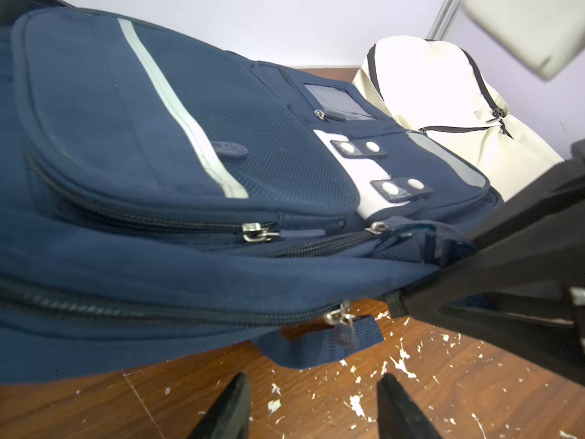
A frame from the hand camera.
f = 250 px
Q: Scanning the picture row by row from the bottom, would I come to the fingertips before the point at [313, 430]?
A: No.
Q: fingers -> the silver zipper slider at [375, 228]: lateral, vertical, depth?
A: It's 3.3 centimeters to the right, 3.1 centimeters up and 4.7 centimeters forward.
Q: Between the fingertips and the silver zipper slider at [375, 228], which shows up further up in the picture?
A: In the picture, the silver zipper slider at [375, 228] appears further up.
